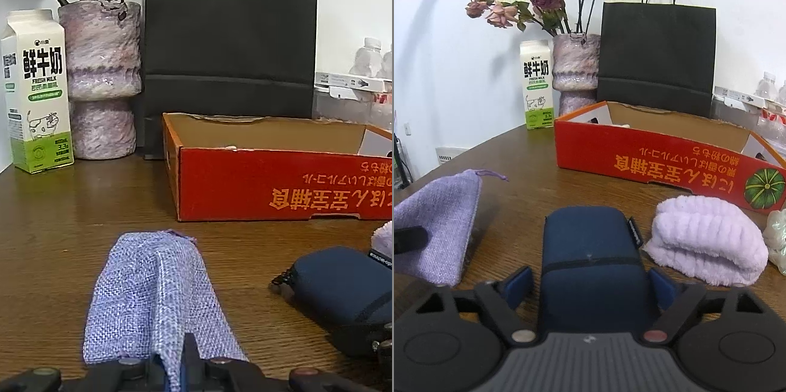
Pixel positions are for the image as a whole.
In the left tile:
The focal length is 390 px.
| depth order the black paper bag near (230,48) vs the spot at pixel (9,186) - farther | The black paper bag near (230,48). |
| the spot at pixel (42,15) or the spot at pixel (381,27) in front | The spot at pixel (42,15). |
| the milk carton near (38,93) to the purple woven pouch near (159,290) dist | 43cm. |
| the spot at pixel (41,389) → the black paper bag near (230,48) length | 55cm. |
